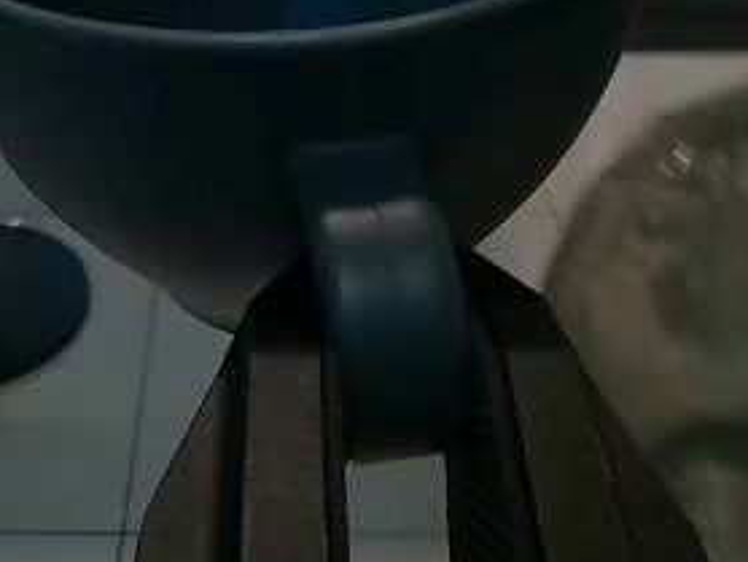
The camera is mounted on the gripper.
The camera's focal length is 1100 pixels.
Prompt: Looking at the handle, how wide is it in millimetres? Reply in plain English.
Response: Something like 11 millimetres.

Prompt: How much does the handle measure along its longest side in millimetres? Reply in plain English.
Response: My estimate is 26 millimetres.

